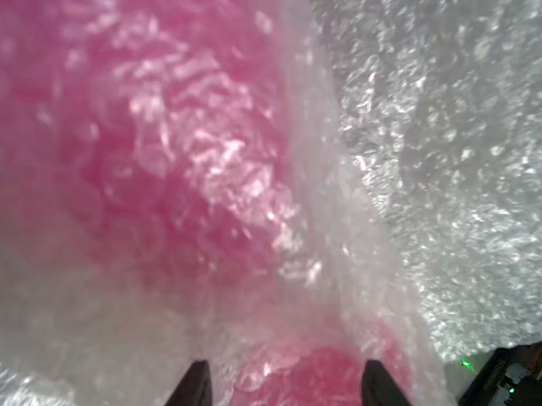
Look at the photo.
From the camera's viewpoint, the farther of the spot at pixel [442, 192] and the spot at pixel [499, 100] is the spot at pixel [442, 192].
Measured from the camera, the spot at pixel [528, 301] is 7in away.
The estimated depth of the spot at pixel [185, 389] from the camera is 3in.
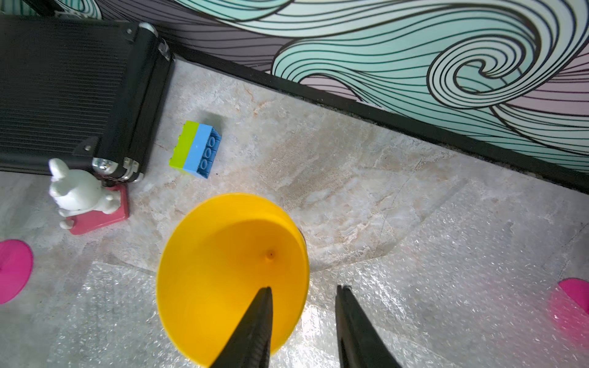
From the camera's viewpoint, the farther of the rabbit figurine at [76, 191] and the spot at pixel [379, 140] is the spot at pixel [379, 140].
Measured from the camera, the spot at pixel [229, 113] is 12in away.
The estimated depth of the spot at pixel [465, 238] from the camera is 11in.
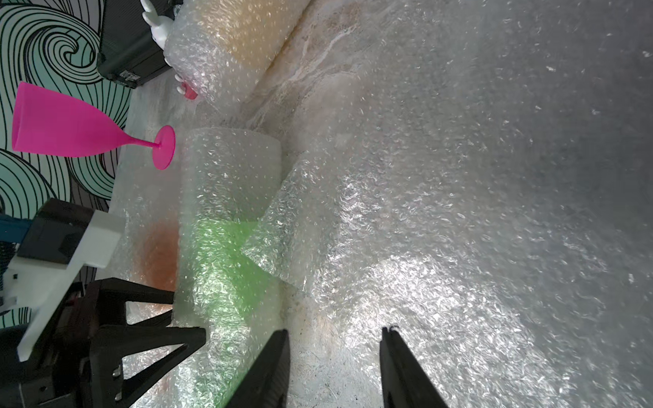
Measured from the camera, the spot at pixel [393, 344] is 3in away.
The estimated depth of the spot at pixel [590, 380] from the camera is 6in.
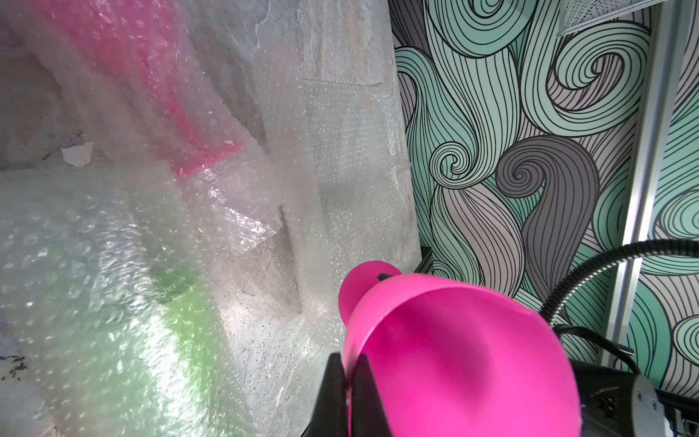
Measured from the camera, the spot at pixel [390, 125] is 20in away.
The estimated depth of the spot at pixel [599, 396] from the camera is 7in.
